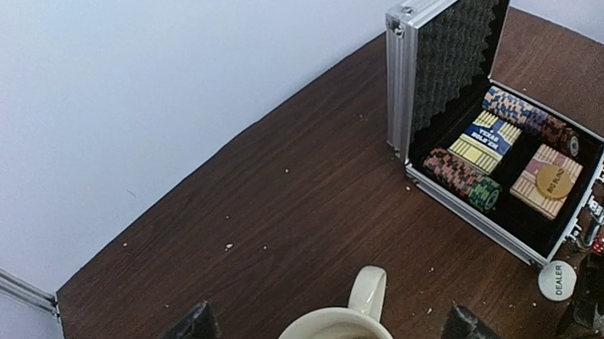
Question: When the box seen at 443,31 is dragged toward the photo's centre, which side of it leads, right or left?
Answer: left

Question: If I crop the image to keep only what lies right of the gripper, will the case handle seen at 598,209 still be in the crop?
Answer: yes

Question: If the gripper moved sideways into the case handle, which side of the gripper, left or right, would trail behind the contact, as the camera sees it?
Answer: left

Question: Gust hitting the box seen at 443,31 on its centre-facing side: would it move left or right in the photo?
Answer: right

